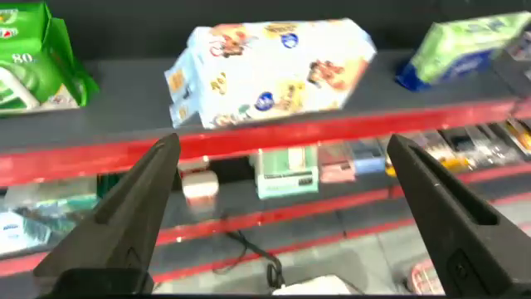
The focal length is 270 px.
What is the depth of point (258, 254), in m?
1.050
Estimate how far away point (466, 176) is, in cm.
93.9
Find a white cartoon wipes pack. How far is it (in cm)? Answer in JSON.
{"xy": [270, 71], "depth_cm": 28.7}
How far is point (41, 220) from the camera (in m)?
0.581
